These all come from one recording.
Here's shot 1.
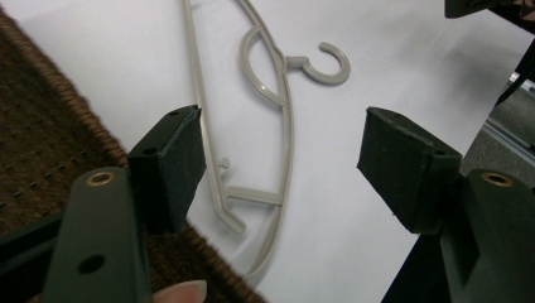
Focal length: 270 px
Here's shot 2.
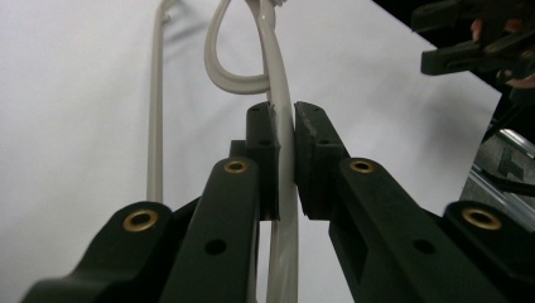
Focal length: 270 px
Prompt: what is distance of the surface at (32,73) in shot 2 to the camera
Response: That's 23.4 cm.

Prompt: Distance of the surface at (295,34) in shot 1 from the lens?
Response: 34.4 cm.

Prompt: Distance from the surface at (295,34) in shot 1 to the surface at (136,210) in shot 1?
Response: I get 32.4 cm.

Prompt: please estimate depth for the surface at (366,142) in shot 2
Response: The surface at (366,142) in shot 2 sits about 30.2 cm away.

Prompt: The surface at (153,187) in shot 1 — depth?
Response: I'd say 7.9 cm.

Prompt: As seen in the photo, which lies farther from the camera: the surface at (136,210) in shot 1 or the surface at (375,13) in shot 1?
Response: The more distant is the surface at (375,13) in shot 1.

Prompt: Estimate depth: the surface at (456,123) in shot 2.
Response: 35.6 cm from the camera.

